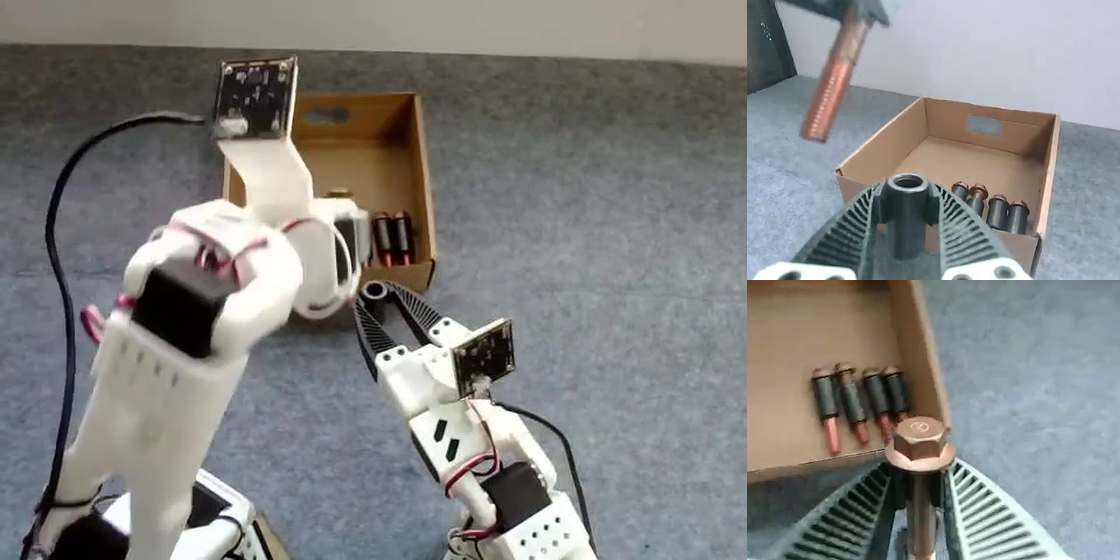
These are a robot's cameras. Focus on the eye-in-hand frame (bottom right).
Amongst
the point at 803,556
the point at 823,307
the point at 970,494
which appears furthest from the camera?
the point at 823,307

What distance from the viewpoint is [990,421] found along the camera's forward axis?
14.39 inches

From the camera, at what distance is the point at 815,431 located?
0.300 metres

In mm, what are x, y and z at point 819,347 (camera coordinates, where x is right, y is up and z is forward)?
(-98, 63, 316)

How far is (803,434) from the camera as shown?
0.971 feet

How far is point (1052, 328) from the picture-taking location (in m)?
0.417

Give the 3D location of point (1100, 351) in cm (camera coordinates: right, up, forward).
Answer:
(19.4, 8.0, 43.4)

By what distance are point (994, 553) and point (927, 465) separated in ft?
0.113

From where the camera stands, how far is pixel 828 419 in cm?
29.8

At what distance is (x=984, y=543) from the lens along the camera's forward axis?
0.086 meters

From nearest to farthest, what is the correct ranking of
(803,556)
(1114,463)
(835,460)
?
1. (803,556)
2. (835,460)
3. (1114,463)

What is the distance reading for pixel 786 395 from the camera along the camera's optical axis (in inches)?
11.70

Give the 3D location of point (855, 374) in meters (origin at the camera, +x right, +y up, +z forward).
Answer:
(-0.068, 0.039, 0.320)

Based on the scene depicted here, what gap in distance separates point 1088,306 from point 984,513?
420 millimetres

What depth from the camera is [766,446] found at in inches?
11.17

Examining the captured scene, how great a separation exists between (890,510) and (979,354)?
28.8cm

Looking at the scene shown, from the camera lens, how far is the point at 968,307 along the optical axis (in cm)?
38.4

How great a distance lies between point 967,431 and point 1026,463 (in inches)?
2.69

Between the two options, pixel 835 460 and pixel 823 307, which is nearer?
pixel 835 460

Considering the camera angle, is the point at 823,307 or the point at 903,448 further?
the point at 823,307

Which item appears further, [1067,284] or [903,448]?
[1067,284]

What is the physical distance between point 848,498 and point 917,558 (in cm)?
4.6

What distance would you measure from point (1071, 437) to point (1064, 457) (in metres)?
0.023
